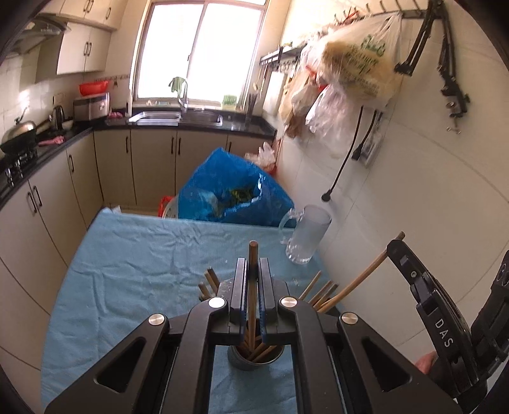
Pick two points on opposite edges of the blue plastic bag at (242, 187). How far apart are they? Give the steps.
True span ≈ 39.8 cm
Endpoints: (187, 182), (284, 191)
Span in pixels = √((284 - 187)² + (191 - 182)²) = 97 px
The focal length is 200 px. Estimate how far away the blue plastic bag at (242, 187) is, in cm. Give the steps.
Depth = focal length × true span / span in pixels = 200 × 39.8 / 97 = 82.1 cm
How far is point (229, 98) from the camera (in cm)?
164.8
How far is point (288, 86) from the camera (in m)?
0.988
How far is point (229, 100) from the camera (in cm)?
165.6
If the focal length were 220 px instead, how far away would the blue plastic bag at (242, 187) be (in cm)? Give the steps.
Depth = focal length × true span / span in pixels = 220 × 39.8 / 97 = 90.3 cm
